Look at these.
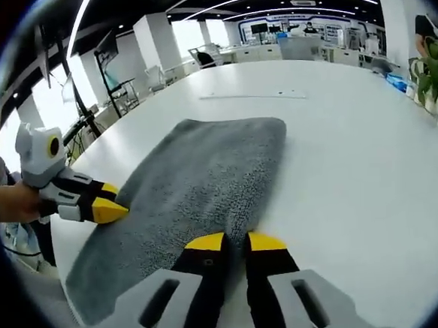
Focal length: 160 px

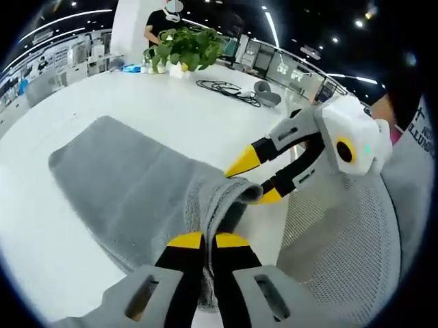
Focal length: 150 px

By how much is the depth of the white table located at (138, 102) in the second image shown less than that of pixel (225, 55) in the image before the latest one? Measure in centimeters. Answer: 208.2cm
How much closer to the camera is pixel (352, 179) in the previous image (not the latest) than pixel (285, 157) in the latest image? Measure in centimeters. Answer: 21.5cm
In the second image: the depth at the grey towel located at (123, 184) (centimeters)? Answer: 16.6cm
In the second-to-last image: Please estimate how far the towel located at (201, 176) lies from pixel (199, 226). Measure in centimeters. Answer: 5.7cm
